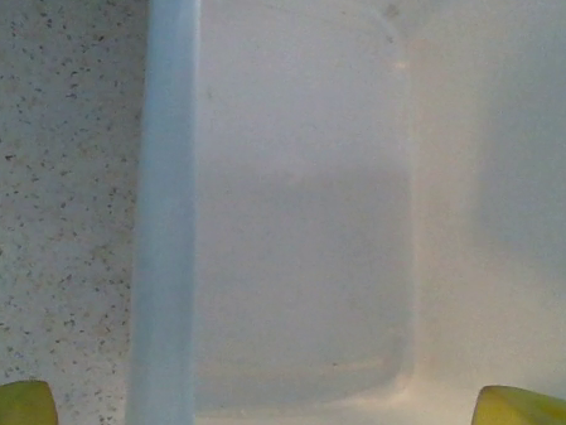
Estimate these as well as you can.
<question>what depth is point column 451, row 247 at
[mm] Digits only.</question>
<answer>352</answer>
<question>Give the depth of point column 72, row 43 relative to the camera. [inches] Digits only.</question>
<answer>11.2</answer>
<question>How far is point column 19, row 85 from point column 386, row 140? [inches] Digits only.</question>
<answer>9.6</answer>
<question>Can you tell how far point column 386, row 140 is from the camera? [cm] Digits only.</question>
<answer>36.4</answer>
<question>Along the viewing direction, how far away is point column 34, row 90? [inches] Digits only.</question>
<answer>10.7</answer>
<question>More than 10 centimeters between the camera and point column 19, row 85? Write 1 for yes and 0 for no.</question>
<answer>1</answer>
